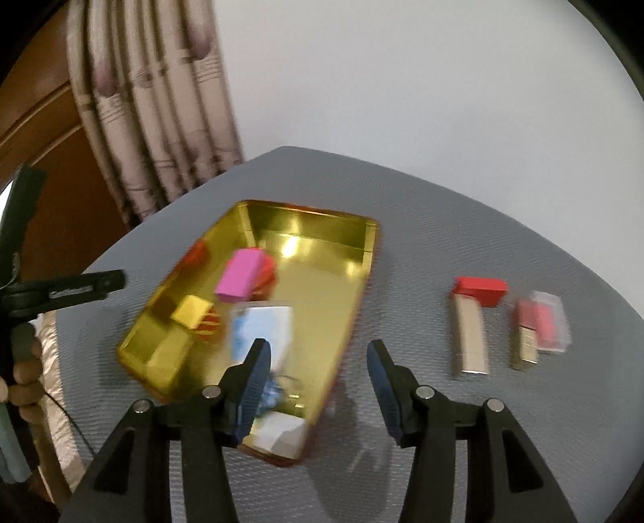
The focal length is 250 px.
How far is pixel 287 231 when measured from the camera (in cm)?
33.3

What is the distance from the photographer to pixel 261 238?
338 millimetres

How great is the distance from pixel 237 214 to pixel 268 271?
10.9 centimetres

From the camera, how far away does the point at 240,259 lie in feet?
0.884

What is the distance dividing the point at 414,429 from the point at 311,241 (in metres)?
0.281

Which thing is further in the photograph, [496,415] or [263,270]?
[263,270]

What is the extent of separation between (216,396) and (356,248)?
0.861ft

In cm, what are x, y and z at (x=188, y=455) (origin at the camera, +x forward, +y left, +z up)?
(4.4, 3.4, -4.7)

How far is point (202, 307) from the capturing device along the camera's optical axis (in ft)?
0.733

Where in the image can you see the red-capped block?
[470, 322]

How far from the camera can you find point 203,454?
0.045m

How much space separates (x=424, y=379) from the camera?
0.699 feet

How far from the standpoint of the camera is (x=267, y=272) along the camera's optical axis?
0.271 meters

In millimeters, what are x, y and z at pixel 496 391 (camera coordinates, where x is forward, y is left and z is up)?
(187, -183, -125)

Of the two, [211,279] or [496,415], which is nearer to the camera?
[496,415]

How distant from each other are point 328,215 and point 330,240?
36mm

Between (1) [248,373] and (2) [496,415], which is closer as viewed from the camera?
(2) [496,415]

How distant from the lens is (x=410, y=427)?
6.1 centimetres
